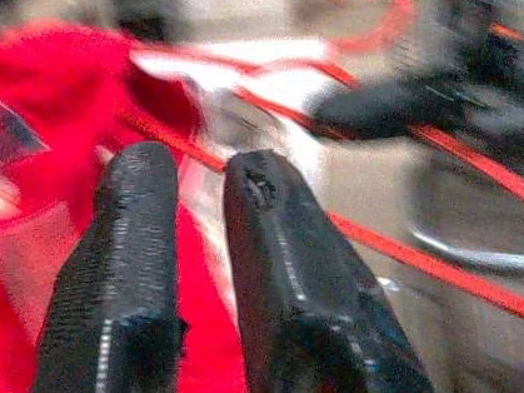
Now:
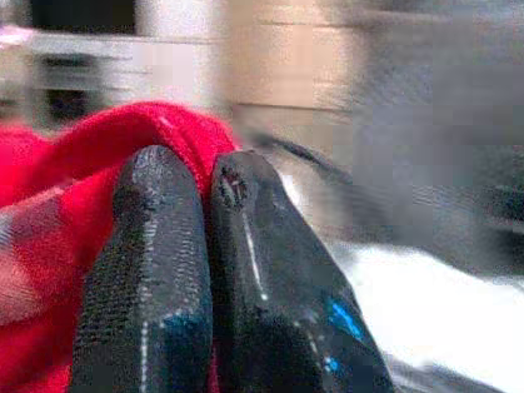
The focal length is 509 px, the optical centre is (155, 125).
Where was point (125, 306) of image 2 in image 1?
on the gripper
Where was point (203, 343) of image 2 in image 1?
on the gripper
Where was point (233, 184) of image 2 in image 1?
on the gripper
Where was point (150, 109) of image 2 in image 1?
moved
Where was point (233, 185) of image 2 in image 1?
on the gripper
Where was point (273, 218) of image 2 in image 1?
on the gripper
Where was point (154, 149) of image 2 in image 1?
on the gripper
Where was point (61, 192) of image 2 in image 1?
moved
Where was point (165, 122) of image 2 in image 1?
moved
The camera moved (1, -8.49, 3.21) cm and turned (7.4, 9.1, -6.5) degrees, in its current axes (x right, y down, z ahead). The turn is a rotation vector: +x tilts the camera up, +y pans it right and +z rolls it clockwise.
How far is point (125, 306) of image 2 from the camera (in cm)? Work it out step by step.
Same point in image 1: it moves with the camera, so can't triangulate
Depth by eye ~ 5.9 cm
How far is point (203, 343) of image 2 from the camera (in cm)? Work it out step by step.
Same point in image 1: it moves with the camera, so can't triangulate
Depth by eye ~ 5.9 cm
